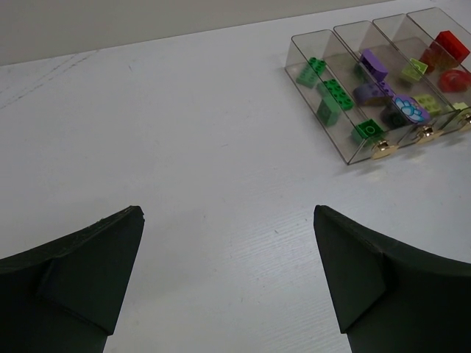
[request] If the green brick at (329, 109) were pushed directly toward the centre of the photo, which way would it move in the image, right or left?
[reply] left
[request] From the camera's view, which way would the purple brick at (373, 65) have to be slid to move it away from the gripper, right or left?
[reply] right
[request] Pulling the green brick at (329, 109) toward the side edge of the photo it's closest to: left or right?
[reply] right
